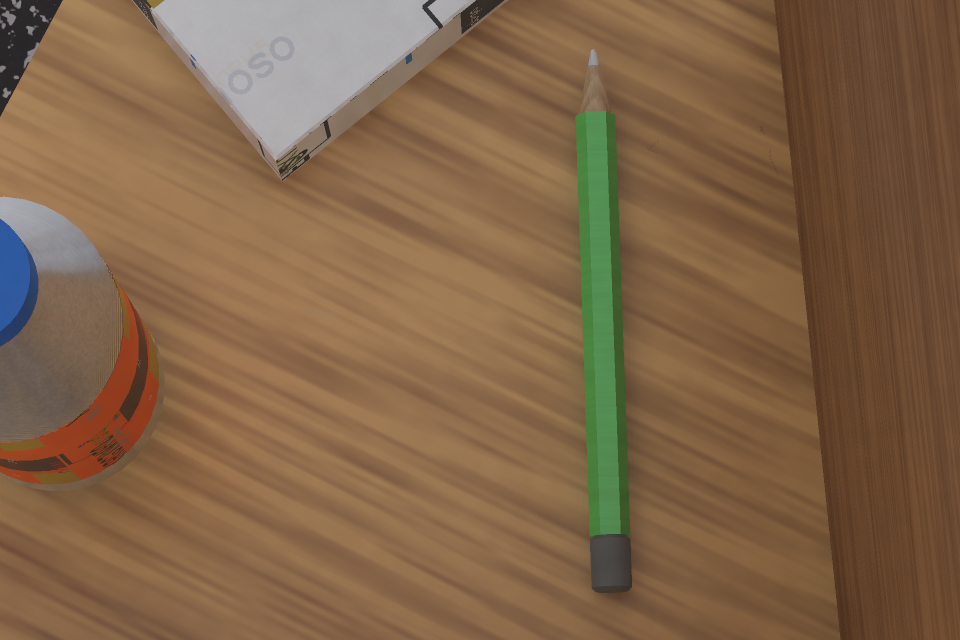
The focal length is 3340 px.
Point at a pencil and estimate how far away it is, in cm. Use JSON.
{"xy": [603, 338], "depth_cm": 86.4}
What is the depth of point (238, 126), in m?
0.88
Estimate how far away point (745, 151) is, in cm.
88.2
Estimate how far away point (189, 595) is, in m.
0.86
